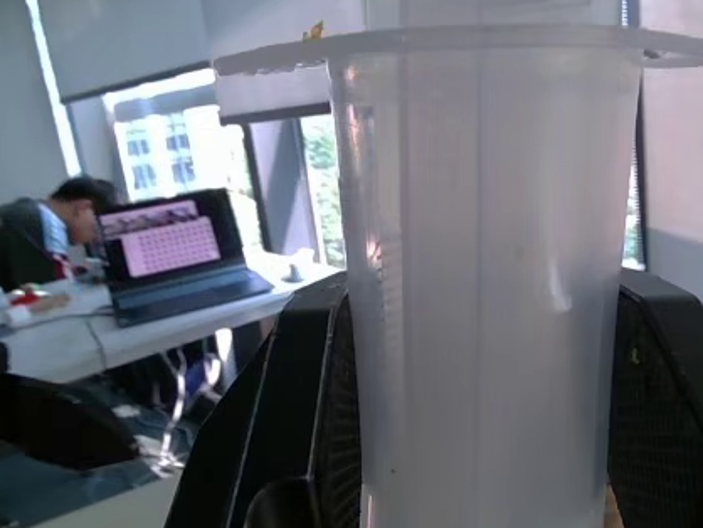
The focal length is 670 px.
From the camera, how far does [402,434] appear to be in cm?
8.5

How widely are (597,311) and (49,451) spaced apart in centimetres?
22.9

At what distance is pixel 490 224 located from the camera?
2.86 inches

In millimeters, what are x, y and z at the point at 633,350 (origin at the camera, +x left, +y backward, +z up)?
(-34, -77, -10)

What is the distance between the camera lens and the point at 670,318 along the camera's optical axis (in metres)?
0.074

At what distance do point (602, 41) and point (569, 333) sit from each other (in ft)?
0.108

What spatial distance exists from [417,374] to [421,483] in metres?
0.016

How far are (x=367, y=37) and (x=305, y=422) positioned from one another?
40 mm

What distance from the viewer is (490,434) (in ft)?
0.262

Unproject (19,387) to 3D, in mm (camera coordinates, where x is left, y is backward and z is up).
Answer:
(123, -253, -46)

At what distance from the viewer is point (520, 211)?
0.072 m

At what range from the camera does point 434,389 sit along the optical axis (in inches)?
3.16

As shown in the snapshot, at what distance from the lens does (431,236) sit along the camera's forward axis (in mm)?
75

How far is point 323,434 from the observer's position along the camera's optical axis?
0.066 metres

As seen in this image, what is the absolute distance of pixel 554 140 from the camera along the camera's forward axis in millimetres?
70

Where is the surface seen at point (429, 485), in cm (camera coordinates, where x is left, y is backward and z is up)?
(-1.0, -8.5, -2.9)

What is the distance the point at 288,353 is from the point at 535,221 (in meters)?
0.031

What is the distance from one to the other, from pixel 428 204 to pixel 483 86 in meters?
0.014
